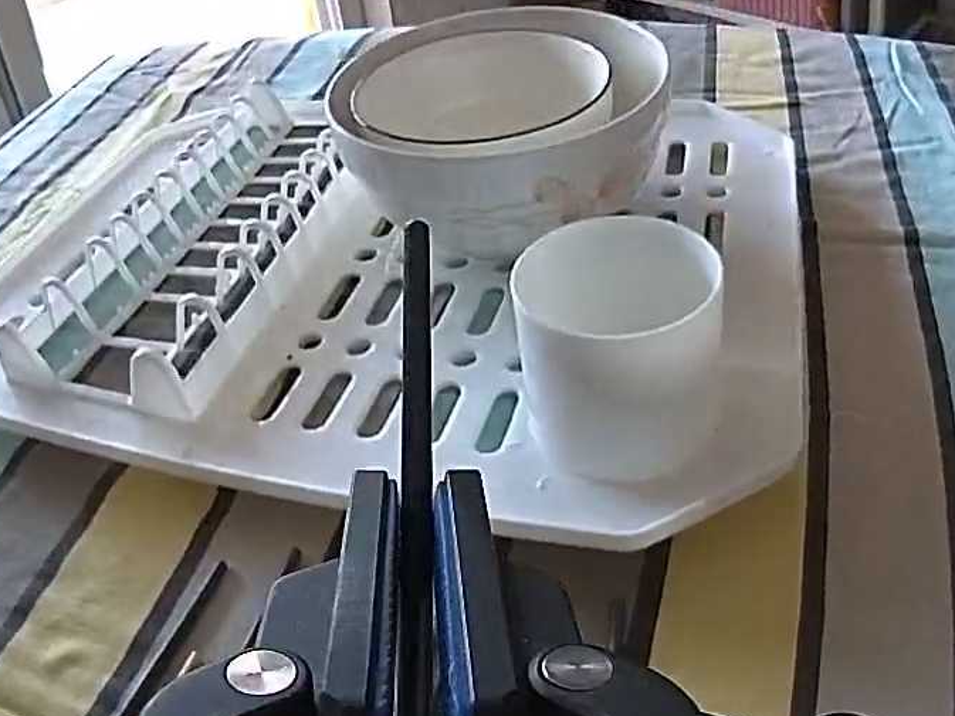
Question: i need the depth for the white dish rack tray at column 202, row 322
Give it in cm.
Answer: The white dish rack tray at column 202, row 322 sits 38.8 centimeters from the camera.

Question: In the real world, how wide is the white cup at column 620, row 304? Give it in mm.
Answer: Edge to edge, the white cup at column 620, row 304 spans 62 millimeters.

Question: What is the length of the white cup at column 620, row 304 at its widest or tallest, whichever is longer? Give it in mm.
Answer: At its longest, the white cup at column 620, row 304 measures roughly 89 millimeters.

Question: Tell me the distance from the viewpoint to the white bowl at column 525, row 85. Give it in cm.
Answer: From the lens, the white bowl at column 525, row 85 is about 40.8 centimeters away.

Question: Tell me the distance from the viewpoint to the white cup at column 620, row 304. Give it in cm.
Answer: The estimated depth of the white cup at column 620, row 304 from the camera is 29.2 centimeters.

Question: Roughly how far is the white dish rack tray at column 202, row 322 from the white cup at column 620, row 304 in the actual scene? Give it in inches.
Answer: As the crow flies, the white dish rack tray at column 202, row 322 to the white cup at column 620, row 304 is 7.5 inches.

